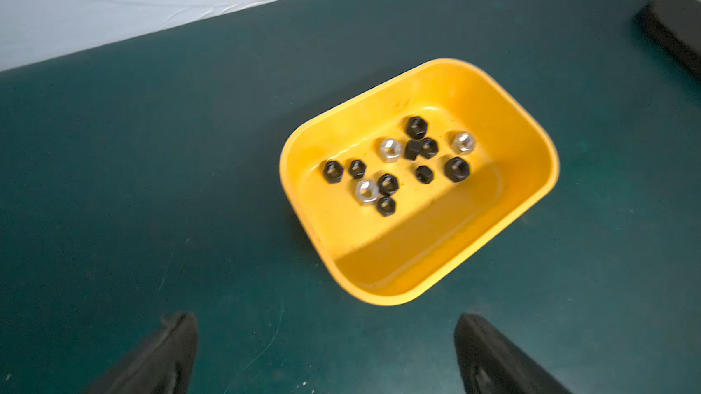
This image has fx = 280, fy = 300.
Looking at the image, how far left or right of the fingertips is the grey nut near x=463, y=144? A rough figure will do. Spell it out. one hundred sixty-four millimetres right
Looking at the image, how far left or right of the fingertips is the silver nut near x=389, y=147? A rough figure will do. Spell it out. seventy-four millimetres right
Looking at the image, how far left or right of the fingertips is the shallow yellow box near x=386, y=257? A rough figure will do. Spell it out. fifty-nine millimetres right
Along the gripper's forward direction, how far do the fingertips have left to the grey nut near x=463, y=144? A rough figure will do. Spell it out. two hundred forty-five millimetres
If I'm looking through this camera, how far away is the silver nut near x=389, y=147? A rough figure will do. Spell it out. three hundred twenty millimetres
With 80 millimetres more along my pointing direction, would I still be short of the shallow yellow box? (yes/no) yes
